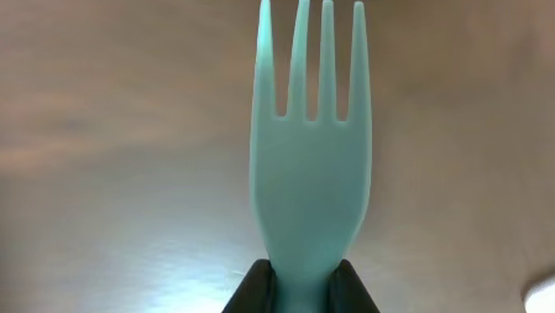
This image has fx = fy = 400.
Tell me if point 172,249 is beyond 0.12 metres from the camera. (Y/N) Y
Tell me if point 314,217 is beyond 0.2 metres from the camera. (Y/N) N
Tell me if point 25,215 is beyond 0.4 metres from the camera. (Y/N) N
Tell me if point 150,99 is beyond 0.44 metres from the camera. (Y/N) N
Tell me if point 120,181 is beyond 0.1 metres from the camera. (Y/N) Y
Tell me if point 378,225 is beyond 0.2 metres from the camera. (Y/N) Y
